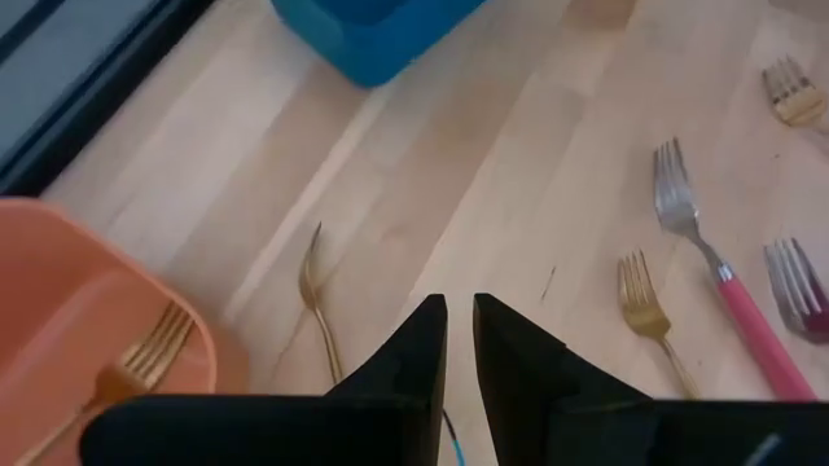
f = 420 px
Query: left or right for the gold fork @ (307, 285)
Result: left
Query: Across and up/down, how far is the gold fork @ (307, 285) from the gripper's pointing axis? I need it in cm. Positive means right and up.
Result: -7.9, -6.2
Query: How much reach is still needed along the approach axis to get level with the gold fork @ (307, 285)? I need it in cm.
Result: 13.9
